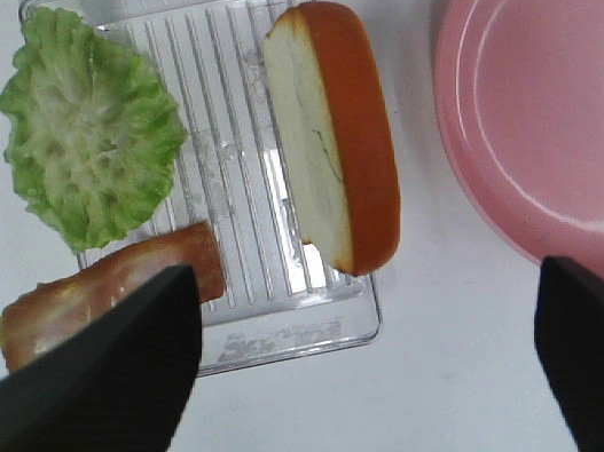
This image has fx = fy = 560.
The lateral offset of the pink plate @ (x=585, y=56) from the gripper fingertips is 11.8 centimeters right.
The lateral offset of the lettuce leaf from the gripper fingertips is 13.1 centimeters left.
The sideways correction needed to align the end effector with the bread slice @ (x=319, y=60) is 1.3 centimeters left.
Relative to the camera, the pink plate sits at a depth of 29.9 centimeters.
